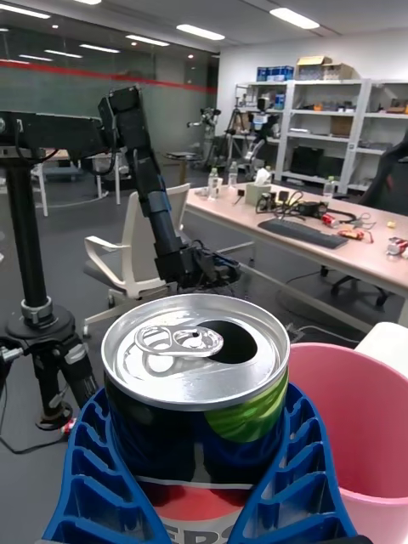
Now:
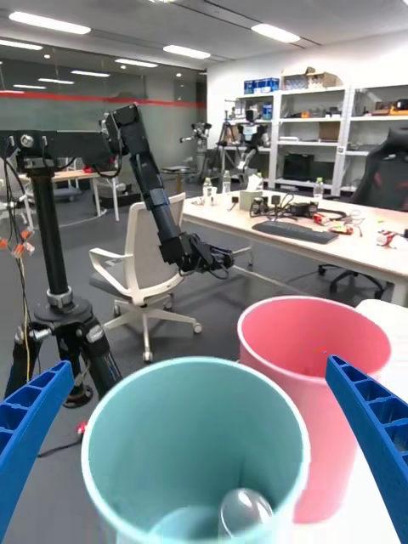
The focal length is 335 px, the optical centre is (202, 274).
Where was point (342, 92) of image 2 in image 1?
[359, 86]
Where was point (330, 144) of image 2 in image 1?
[341, 140]
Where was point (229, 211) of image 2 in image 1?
[235, 205]
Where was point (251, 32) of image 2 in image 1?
[269, 16]
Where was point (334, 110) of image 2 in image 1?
[348, 104]
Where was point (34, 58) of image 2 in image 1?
[41, 27]
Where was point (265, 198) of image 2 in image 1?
[273, 194]
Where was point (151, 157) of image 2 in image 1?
[152, 153]
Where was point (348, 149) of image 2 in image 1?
[358, 146]
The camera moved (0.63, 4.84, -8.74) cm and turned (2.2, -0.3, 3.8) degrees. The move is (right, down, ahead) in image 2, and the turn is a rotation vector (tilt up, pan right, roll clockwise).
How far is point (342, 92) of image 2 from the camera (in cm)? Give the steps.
Match in image 1: (359, 86)
Lens distortion: small
Without the rotation = (359, 86) rotated by (-2.2, 0.3, -3.8) degrees = (346, 92)
Parallax in x = 346 - 342 = 4 px, too small to triangulate
Depth: about 612.9 cm
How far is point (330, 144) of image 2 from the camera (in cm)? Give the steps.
Match in image 1: (341, 140)
Lens distortion: small
Without the rotation = (341, 140) rotated by (-2.2, 0.3, -3.8) degrees = (332, 146)
Parallax in x = 332 - 330 = 2 px, too small to triangulate
Depth: about 639.2 cm
